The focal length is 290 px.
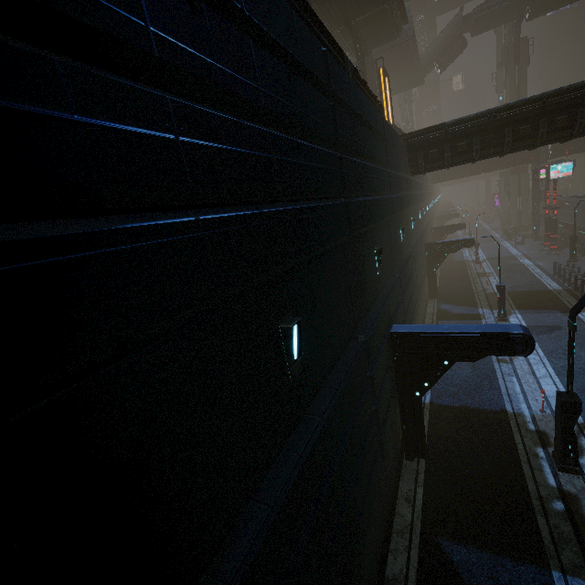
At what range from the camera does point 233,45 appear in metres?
3.01

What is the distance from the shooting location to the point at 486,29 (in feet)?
134

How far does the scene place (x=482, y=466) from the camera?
959cm

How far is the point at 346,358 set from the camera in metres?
6.05

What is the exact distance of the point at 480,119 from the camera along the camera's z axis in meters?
15.5

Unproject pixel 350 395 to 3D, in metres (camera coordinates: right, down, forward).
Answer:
(1.11, 1.97, 5.61)

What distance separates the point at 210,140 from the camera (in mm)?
2633

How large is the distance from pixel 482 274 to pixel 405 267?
2146cm

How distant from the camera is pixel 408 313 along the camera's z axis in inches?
525

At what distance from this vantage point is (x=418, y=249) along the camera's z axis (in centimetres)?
1939

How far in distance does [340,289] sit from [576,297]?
2365 centimetres

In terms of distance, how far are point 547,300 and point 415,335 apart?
18.8 metres

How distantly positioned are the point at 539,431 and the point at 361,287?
30.3ft

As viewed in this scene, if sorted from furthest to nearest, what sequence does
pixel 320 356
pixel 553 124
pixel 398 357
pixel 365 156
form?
pixel 553 124 > pixel 398 357 > pixel 365 156 > pixel 320 356

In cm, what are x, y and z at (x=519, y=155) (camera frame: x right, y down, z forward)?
(2890, -1739, 3722)

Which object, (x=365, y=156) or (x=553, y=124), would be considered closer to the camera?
(x=365, y=156)

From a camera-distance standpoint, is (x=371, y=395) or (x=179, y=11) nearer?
(x=179, y=11)

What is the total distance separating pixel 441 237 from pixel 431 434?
2877cm

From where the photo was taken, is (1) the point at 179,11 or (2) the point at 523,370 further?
(2) the point at 523,370

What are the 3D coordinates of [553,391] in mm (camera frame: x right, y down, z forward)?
(10894, 4140, 12211)

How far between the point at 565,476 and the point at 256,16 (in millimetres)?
13359

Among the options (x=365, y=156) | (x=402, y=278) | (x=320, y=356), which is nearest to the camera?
(x=320, y=356)

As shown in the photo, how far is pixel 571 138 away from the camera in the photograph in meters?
14.1
